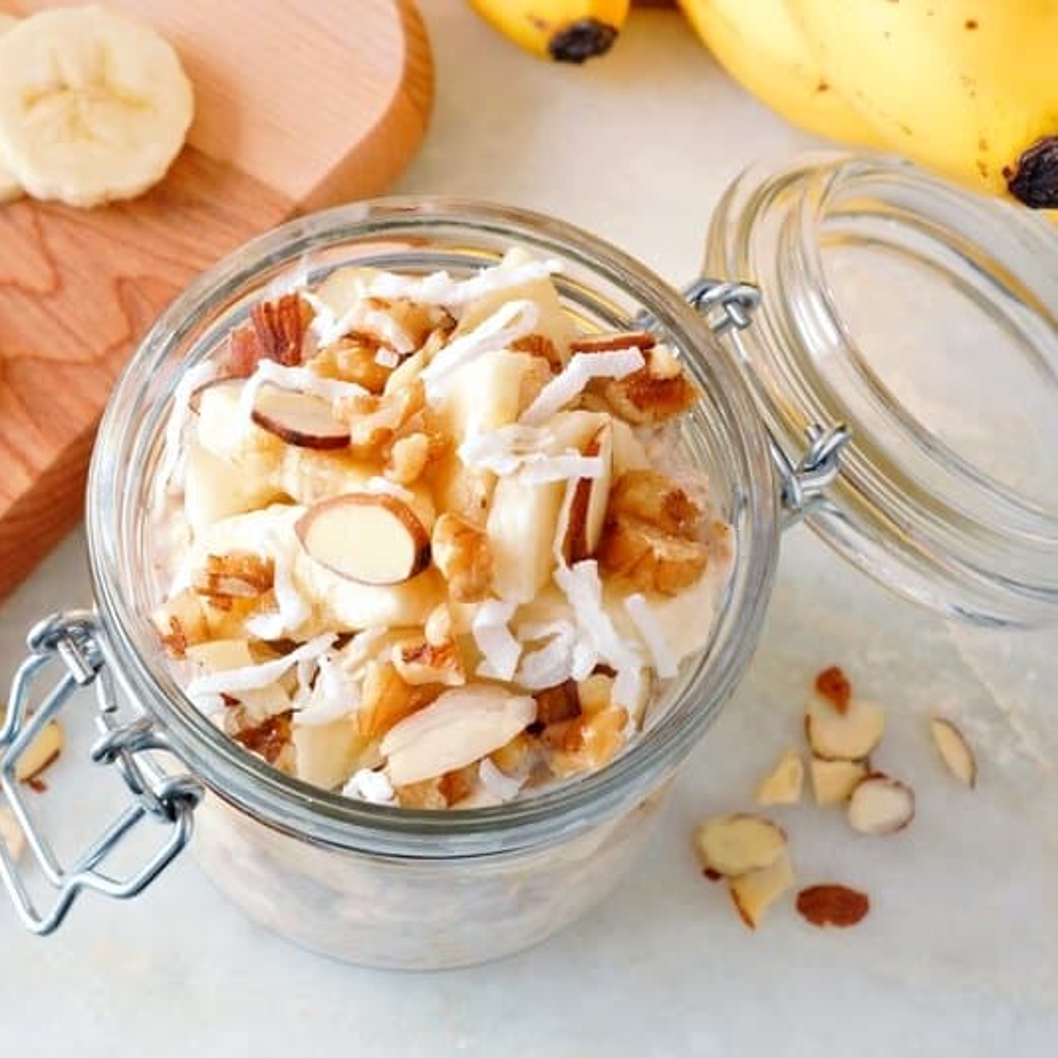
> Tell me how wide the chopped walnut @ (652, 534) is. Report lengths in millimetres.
13mm.
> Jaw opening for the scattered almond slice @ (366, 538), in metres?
0.010m.
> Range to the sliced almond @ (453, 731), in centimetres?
33.8cm.
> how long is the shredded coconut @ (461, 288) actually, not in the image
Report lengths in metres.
0.024m.
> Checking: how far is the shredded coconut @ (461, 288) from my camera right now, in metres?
0.358m.
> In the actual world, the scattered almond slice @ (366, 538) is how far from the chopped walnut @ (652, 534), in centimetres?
3.7cm.
